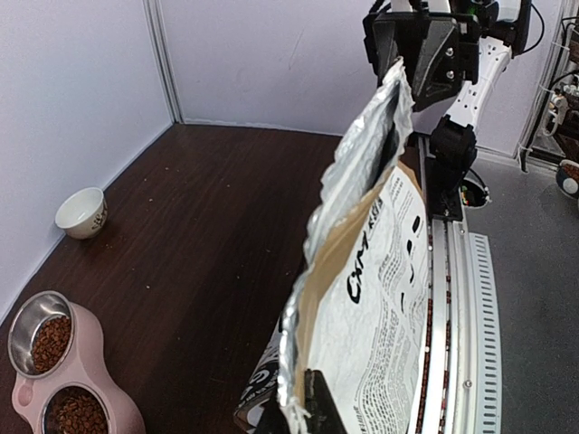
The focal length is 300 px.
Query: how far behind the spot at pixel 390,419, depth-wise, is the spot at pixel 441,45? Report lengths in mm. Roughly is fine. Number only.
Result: 29
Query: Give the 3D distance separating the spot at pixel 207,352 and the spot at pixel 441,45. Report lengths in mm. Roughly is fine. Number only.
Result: 421
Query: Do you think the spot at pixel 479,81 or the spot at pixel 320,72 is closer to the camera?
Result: spot at pixel 479,81
